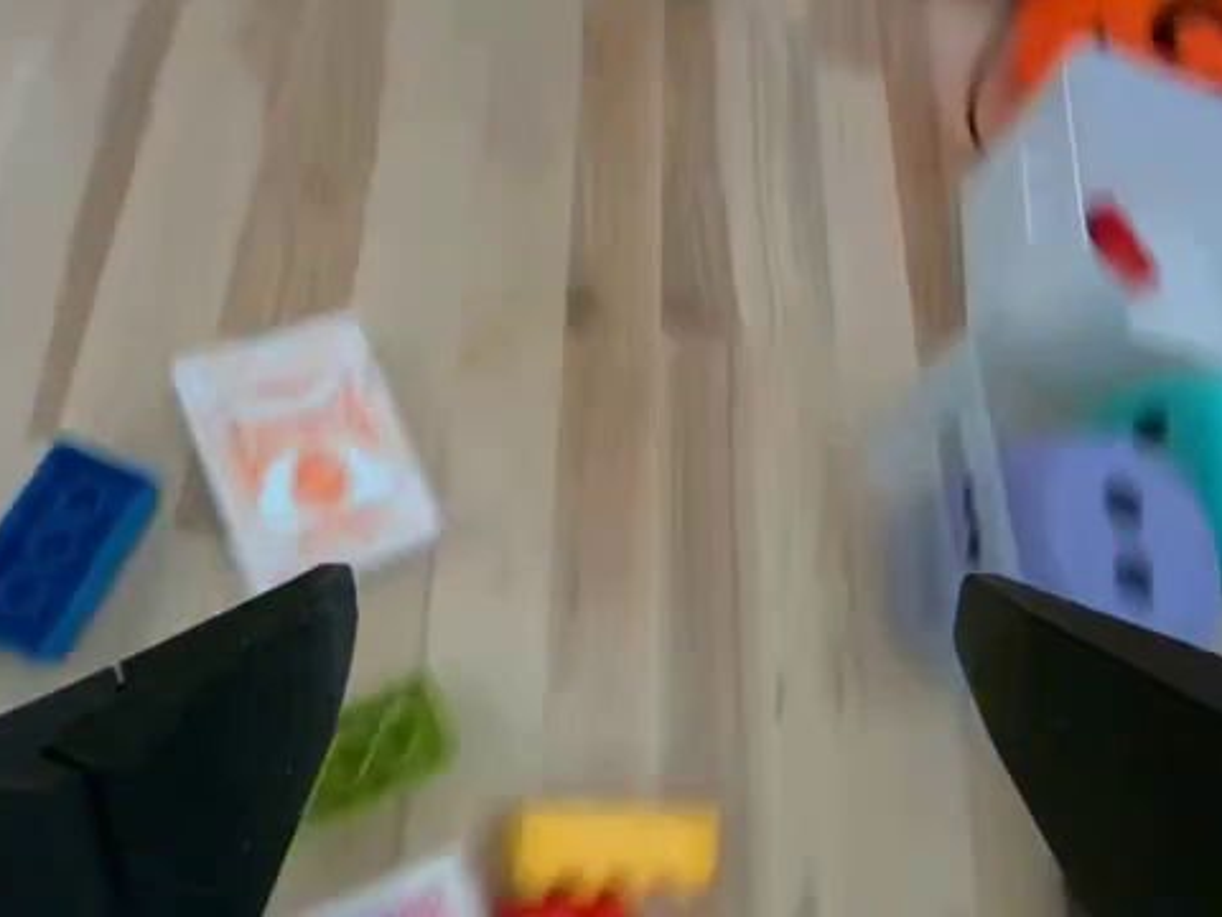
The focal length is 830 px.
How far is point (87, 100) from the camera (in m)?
0.33
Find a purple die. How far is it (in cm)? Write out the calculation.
Position in the image: (1111, 531)
Endpoints: (1006, 487), (1217, 563)
Span in pixels = sqrt((1217 - 1006)^2 + (563 - 487)^2) = 224 px
Physical span ≈ 8.3 cm
Distance from the camera = focal length * physical span / span in pixels = 830 * 8.3 / 224 = 30.8 cm
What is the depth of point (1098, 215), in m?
0.42
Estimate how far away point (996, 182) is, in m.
0.41
